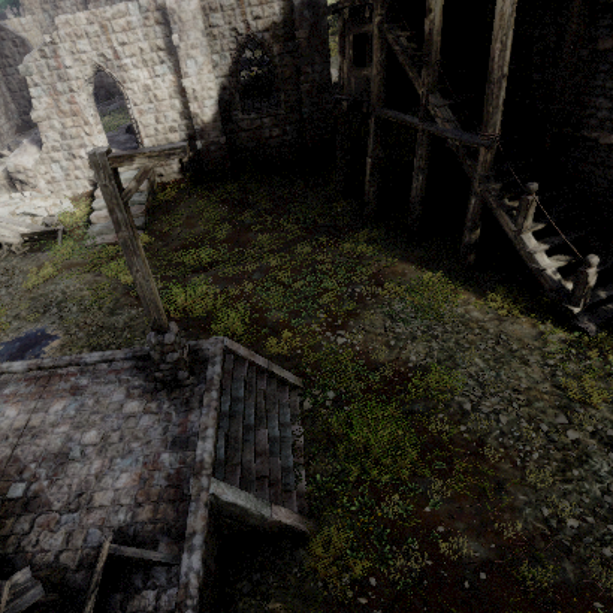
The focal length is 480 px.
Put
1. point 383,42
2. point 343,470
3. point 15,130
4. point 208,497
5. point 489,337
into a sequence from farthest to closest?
point 15,130 > point 383,42 > point 489,337 > point 343,470 > point 208,497

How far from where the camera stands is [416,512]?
345 inches

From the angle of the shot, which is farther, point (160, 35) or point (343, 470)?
point (160, 35)

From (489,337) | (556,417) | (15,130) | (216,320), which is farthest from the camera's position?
(15,130)

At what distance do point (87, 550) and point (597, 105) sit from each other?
14454mm

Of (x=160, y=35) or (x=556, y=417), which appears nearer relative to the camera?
(x=556, y=417)

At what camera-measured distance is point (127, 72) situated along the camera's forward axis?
20.2 meters

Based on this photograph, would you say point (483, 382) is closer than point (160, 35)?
Yes

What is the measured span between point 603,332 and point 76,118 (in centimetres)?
2163

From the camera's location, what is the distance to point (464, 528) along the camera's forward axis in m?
8.47

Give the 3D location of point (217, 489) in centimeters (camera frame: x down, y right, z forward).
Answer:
(299, -147, 764)

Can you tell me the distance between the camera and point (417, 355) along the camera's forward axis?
39.6 ft

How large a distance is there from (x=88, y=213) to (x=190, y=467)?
1744cm

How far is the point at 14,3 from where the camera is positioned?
7299 cm

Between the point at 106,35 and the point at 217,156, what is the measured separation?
658 centimetres

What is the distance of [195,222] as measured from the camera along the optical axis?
20341 mm

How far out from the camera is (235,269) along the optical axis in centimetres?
1626

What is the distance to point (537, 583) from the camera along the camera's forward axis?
7705mm

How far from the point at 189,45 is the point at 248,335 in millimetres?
13606

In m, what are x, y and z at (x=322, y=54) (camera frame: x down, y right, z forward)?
(-10.46, 0.56, 20.25)

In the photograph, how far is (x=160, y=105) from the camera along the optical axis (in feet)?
69.2

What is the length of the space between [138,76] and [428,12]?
42.8 ft

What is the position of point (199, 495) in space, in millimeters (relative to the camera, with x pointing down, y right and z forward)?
(3040, -1733, 7488)
